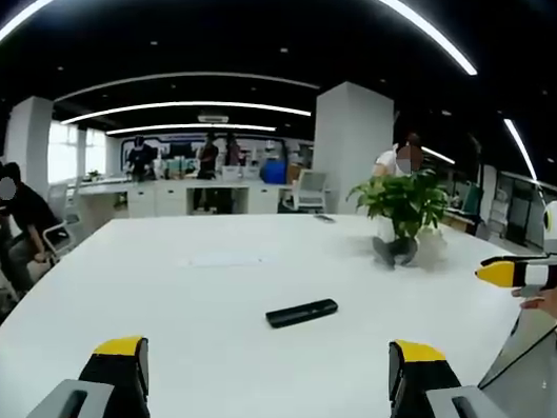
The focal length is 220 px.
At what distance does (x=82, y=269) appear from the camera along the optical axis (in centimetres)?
43.9

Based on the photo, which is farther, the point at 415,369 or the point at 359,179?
the point at 359,179

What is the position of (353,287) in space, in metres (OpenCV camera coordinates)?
(0.186, 0.190, 0.502)

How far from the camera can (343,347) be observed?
0.305 m

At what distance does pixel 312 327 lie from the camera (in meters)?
0.357

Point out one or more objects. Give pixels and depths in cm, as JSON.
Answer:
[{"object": "white table", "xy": [218, 381], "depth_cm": 22.7}]

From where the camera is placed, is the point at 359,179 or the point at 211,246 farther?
the point at 359,179

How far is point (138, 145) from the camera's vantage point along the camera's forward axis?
268.4 cm

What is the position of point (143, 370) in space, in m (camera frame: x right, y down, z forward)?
(-0.061, 0.071, 0.067)

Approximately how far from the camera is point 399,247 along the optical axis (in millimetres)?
676

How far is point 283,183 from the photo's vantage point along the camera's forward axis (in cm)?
300.4

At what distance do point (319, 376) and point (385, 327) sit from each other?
0.594ft

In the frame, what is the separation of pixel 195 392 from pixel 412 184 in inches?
31.80

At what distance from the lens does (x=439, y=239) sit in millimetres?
657

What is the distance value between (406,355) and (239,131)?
16.341 feet

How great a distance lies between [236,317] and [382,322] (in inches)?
11.36

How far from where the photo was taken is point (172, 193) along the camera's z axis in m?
2.320

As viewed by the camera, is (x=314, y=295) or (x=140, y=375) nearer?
(x=140, y=375)
